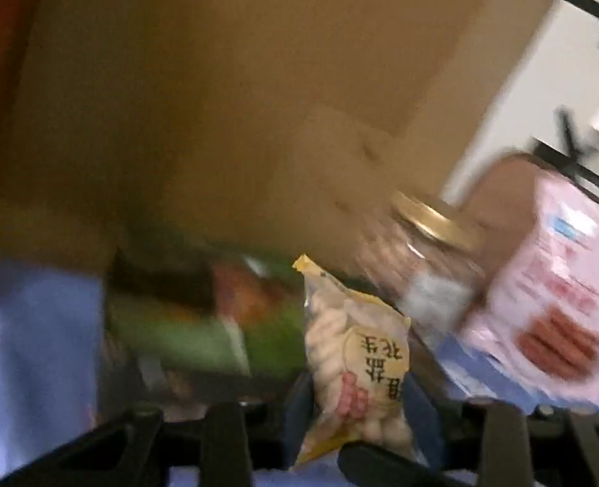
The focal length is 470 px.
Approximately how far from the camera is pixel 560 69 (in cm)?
41.5

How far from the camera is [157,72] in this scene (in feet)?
1.038

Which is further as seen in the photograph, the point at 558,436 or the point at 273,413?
the point at 273,413

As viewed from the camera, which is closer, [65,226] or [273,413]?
[273,413]

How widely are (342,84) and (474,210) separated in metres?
0.205

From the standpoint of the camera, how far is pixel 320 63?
1.142 ft

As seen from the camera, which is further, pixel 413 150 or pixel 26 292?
pixel 413 150

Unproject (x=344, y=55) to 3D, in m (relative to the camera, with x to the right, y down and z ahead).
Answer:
(0.032, -0.148, 0.349)

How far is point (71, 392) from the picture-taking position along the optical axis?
23.9 centimetres

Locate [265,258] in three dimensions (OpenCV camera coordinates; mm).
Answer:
(-25, 11, 338)

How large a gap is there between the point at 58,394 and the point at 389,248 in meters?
0.279

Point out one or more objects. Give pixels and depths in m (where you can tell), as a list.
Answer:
- peanut bag [354, 367]
- tall cardboard box [261, 58]: 0.334 m
- pink snack bag [574, 304]: 0.446 m

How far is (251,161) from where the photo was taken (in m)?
0.380

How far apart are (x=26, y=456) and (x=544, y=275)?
1.626 feet

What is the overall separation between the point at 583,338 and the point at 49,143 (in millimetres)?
555

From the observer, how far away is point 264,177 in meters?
0.392

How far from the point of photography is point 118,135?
332 millimetres

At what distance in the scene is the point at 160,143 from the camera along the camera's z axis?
348 millimetres
